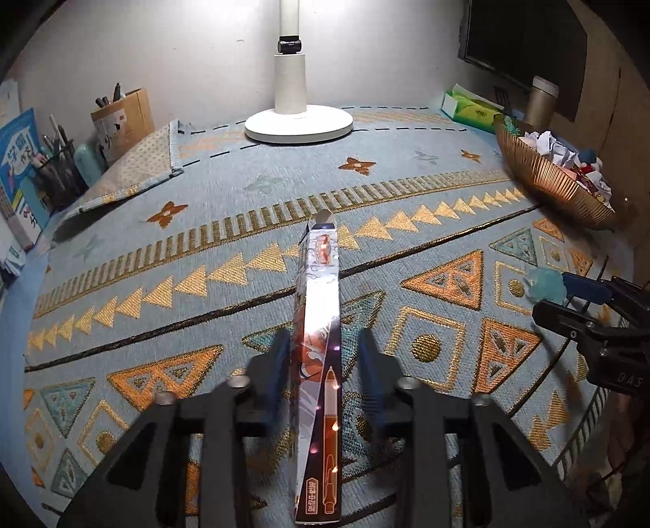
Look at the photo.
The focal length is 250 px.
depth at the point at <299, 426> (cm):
7.7
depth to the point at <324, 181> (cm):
22.3
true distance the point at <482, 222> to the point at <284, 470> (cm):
23.8
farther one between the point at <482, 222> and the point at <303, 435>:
point at <482, 222>
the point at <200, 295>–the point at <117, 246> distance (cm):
12.0
